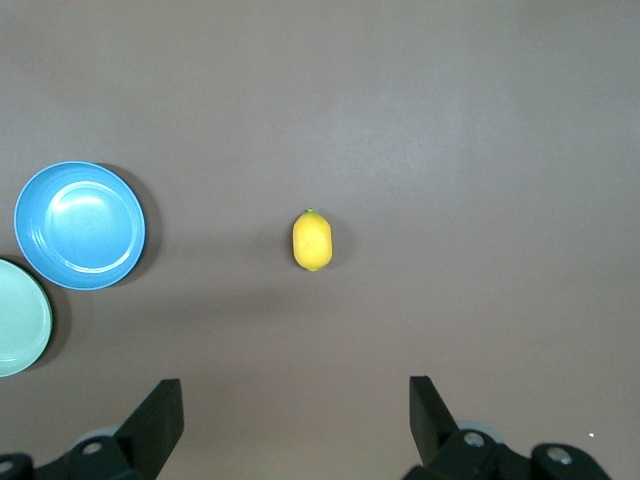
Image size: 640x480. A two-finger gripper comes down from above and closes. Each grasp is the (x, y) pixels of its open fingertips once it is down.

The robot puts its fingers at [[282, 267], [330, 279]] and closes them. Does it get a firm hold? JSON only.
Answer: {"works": false, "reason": "slips"}

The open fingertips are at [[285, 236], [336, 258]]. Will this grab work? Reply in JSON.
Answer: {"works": true}

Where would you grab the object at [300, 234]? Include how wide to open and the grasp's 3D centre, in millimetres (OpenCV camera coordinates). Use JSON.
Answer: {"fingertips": [[287, 240], [337, 239]], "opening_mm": 76, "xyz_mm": [-15, -2, 584]}

